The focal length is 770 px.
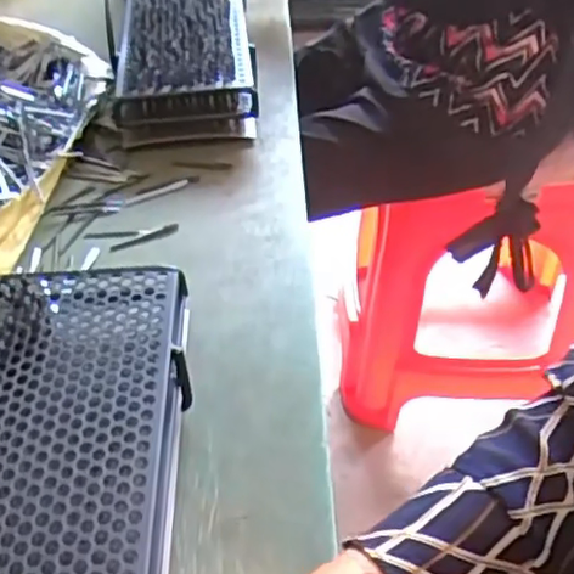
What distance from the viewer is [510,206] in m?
1.047

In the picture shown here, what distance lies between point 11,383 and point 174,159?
37.2cm

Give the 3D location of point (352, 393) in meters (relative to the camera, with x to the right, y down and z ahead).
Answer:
(0.108, 0.178, 1.307)

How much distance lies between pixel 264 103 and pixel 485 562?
25.86 inches

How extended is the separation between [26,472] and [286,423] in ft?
0.630

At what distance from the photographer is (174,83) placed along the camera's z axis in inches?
31.48

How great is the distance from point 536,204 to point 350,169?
10.41 inches

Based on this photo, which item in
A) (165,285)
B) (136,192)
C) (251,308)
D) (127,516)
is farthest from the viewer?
(136,192)

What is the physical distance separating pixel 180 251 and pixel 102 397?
0.778ft

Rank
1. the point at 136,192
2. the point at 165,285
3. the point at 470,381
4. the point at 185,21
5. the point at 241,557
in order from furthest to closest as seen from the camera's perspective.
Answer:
the point at 470,381 → the point at 185,21 → the point at 136,192 → the point at 165,285 → the point at 241,557

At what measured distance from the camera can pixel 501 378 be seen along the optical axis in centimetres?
123.7

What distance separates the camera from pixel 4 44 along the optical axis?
993 millimetres

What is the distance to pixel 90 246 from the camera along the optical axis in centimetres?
71.7

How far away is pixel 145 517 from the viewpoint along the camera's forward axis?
1.416 feet

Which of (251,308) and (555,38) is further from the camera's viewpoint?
(555,38)

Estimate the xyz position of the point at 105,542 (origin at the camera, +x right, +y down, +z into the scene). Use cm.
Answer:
(-9.9, 14.0, 41.8)

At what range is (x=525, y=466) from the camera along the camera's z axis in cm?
35.8

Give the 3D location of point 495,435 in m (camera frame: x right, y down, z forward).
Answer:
(0.099, 0.071, 0.379)

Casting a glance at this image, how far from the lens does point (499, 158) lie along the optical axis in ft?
3.189

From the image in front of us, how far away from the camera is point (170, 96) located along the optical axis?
2.644ft

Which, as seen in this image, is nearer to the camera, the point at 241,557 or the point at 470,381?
the point at 241,557

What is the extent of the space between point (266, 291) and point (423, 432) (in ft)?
2.300

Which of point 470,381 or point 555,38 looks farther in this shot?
point 470,381
